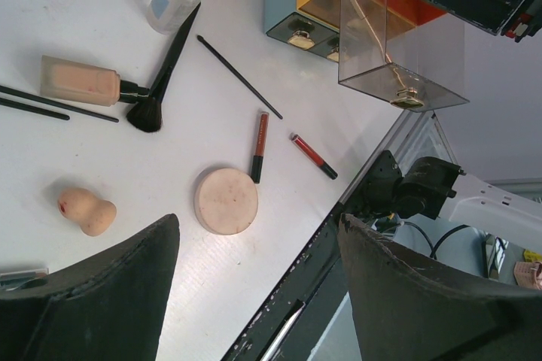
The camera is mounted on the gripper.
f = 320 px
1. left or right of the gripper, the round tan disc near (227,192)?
left
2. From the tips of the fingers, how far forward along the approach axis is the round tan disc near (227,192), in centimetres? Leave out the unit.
17.5
